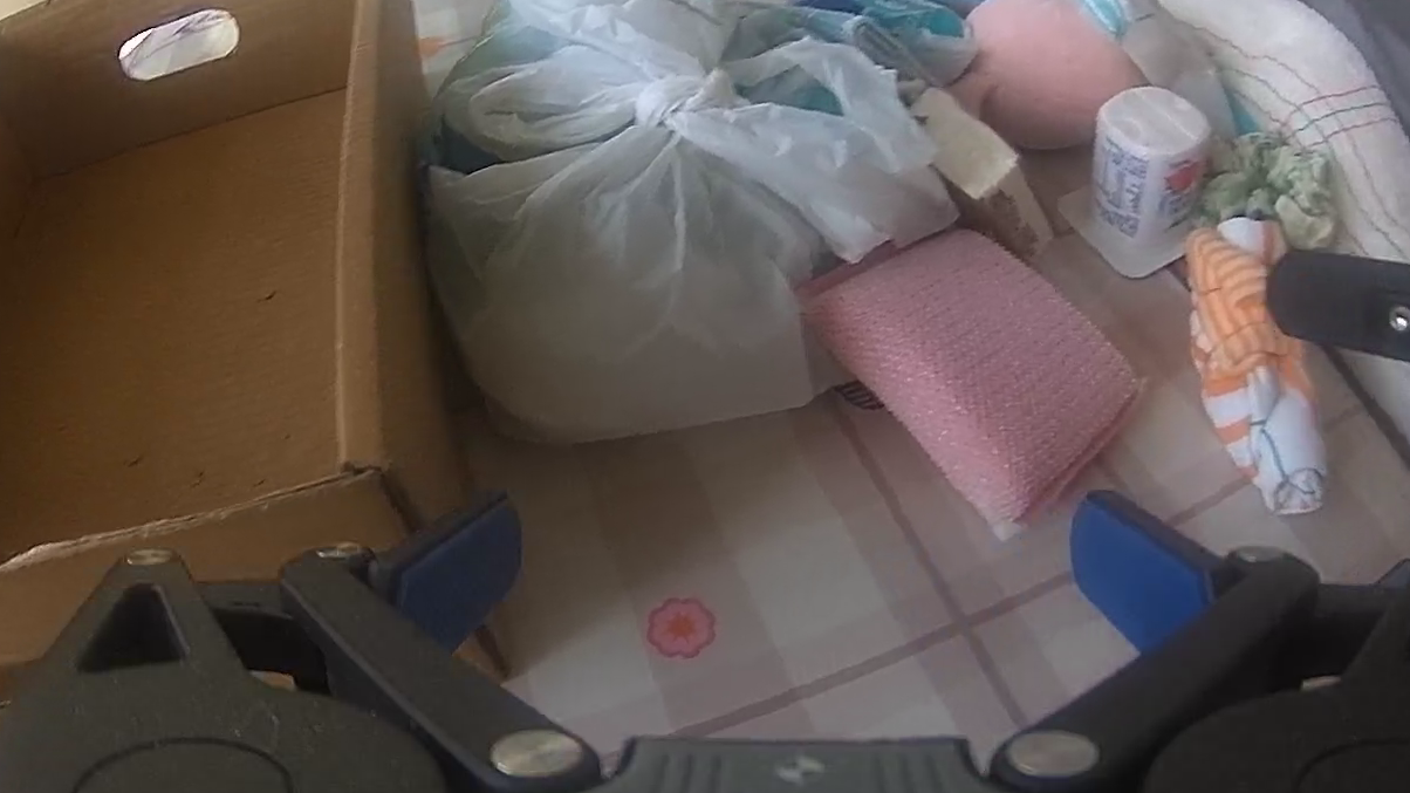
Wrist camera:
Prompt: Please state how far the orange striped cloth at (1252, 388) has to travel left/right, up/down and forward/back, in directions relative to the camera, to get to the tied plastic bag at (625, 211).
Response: Left: 21.6 centimeters; up: 5.9 centimeters; back: 1.6 centimeters.

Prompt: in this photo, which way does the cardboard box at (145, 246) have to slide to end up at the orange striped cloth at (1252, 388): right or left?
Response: Right.

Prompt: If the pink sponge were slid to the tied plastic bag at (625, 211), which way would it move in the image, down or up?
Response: Up.

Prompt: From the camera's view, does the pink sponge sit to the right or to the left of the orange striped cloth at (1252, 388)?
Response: Left.

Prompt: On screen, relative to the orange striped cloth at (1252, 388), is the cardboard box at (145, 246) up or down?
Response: Up.

